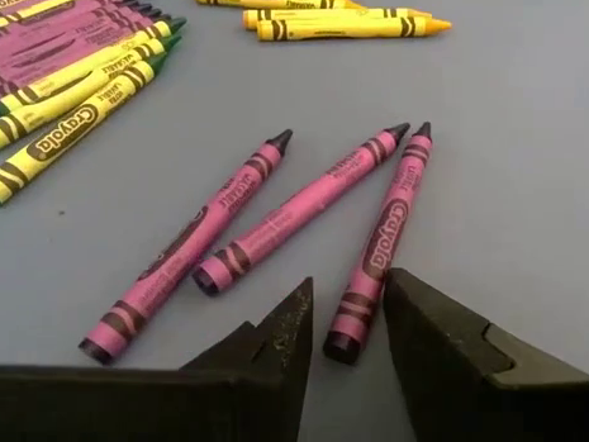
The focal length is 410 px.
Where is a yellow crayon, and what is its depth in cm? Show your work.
Location: (360, 28)
Endpoints: (257, 30), (450, 26)
Size in the image = sqrt((450 - 257)^2 + (30 - 26)^2) = 193 px
Physical size: about 9.2 cm
Distance = focal length * physical size / size in the image = 410 * 9.2 / 193 = 19.5 cm
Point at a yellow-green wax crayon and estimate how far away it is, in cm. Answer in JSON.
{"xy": [0, 132], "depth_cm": 14.0}
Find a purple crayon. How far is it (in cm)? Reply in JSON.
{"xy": [233, 260], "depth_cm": 11.0}
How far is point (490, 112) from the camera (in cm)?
16.4
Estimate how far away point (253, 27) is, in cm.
19.5
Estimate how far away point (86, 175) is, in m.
0.137
